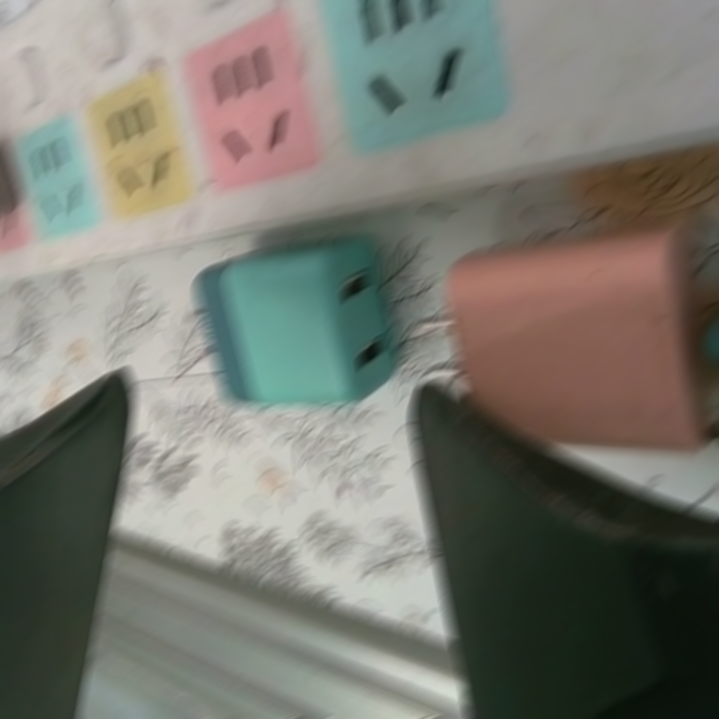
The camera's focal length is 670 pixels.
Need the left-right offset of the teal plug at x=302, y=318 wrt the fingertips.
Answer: right: 0.007 m
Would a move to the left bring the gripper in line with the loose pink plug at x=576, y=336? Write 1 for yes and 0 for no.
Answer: 0
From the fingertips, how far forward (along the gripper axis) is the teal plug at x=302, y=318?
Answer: 0.023 m
